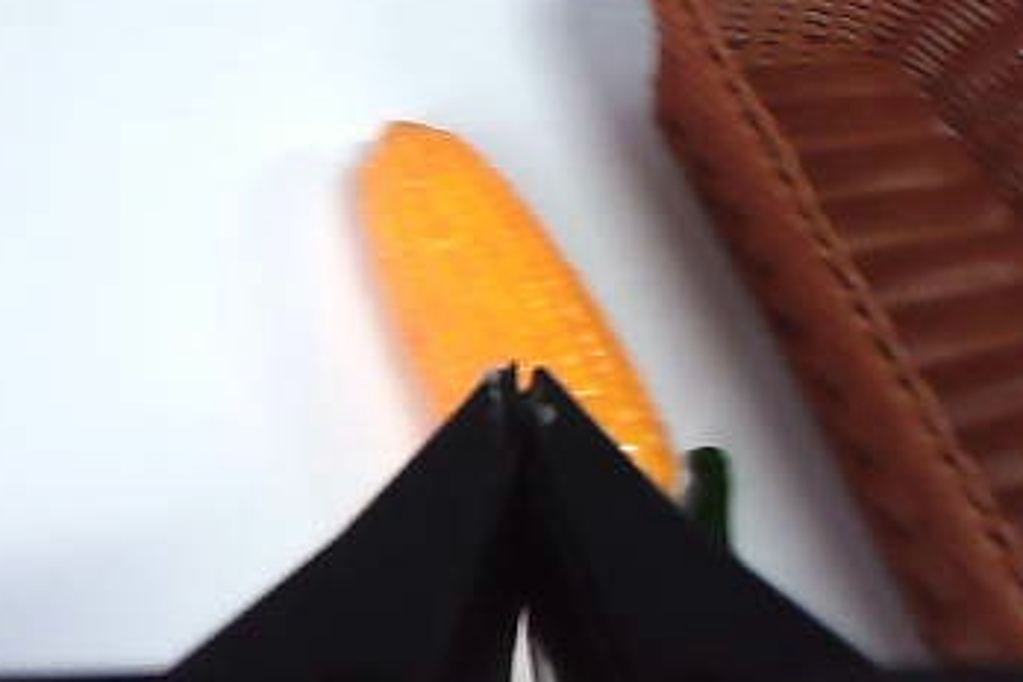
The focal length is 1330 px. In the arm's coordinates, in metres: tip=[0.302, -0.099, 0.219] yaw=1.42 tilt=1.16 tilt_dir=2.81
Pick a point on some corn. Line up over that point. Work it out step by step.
Corn: at (504, 298)
Going straight down, the gripper lands: below the picture
Gap right in the picture ≈ 0.055 m
Gap up in the picture ≈ 0.132 m
Picture right, in the arm's axes = (cos(yaw), sin(yaw)) = (cos(1.42), sin(1.42)) = (0.150, 0.989)
Picture up, in the arm's axes = (-sin(yaw), cos(yaw)) = (-0.989, 0.150)
Move = gap right · picture right + gap up · picture up = 0.055 · (0.150, 0.989) + 0.132 · (-0.989, 0.150) = (-0.122, 0.074) m
Target = tip + move = (0.302, -0.099) + (-0.122, 0.074) = (0.180, -0.025) m
Length of the move = √((-0.122)² + 0.074²) = 0.143 m
Already lined up (within 0.02 m)? 0.143 ≥ 0.02, so no
